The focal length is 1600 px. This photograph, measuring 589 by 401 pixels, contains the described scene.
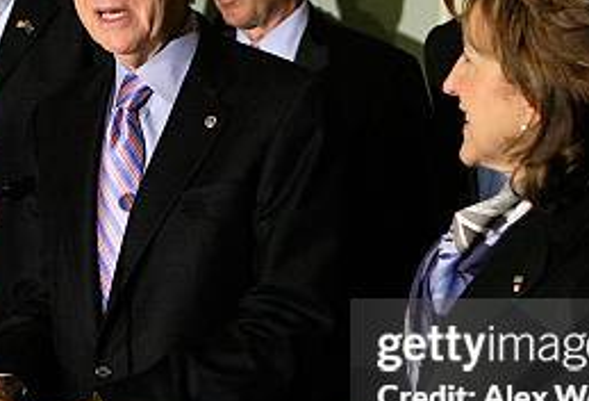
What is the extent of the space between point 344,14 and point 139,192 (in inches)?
99.3

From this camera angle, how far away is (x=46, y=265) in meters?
2.20

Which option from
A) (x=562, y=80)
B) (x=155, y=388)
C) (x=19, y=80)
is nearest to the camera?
(x=562, y=80)

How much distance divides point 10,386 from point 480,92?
690mm

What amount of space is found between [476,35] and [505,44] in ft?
0.15

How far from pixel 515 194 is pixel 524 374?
0.23 meters

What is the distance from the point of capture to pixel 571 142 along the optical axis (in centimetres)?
162

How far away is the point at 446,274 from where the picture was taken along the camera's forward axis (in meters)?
1.79

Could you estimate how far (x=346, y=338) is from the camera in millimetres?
2109

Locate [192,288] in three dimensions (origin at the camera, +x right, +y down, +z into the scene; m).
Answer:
(-0.13, 0.11, 2.02)

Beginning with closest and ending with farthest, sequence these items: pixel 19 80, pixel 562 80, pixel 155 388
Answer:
1. pixel 562 80
2. pixel 155 388
3. pixel 19 80

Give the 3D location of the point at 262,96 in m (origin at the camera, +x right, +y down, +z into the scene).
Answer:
(-0.04, -0.14, 2.10)

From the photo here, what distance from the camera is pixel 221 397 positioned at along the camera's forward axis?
6.30 feet

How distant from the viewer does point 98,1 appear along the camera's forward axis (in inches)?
81.9

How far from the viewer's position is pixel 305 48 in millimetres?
3467

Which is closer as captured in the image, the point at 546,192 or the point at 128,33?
the point at 546,192

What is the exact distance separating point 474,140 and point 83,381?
0.68 m

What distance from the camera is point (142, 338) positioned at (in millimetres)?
2039

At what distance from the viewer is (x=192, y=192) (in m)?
2.04

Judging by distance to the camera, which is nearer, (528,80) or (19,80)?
(528,80)

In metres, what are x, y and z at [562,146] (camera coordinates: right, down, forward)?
(0.27, -0.05, 1.62)

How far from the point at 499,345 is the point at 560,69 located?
0.29m

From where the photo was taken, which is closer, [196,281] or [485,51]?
[485,51]
